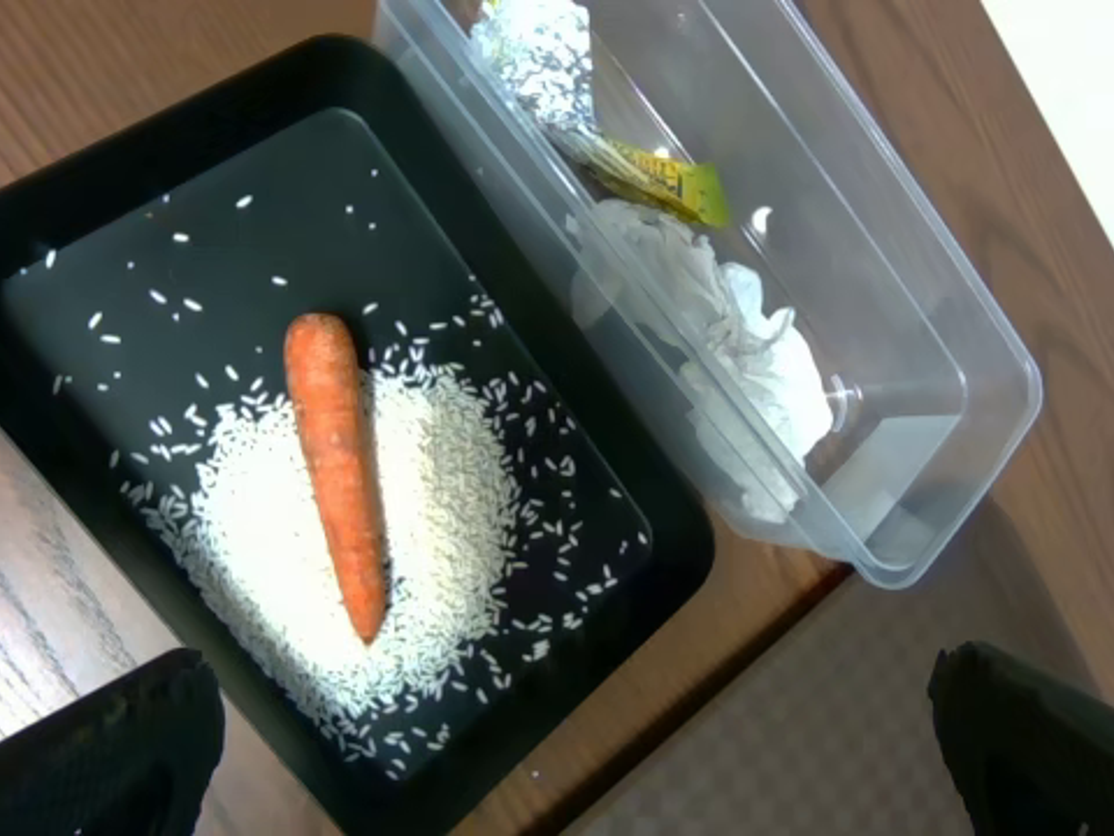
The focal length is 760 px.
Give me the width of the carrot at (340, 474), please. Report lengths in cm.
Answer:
Around 2.5 centimetres.
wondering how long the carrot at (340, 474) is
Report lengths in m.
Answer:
Around 0.127 metres.
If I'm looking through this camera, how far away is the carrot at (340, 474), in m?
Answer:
Around 0.291 metres.
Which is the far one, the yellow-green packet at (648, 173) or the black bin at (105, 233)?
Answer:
The yellow-green packet.
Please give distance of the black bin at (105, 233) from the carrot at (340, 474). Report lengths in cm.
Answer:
Around 13.0 centimetres.
